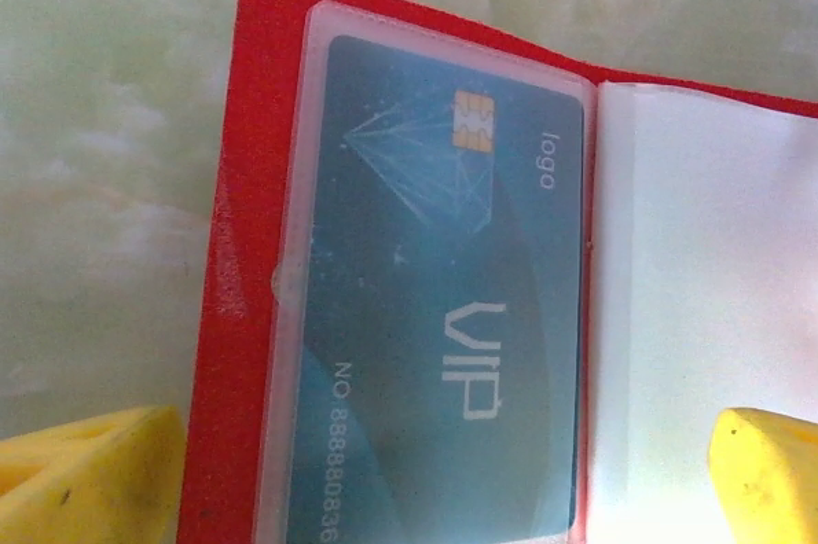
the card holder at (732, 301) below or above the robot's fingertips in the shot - Above
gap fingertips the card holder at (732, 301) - 6.7 centimeters
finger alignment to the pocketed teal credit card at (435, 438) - Left: 0.2 centimeters, down: 0.2 centimeters
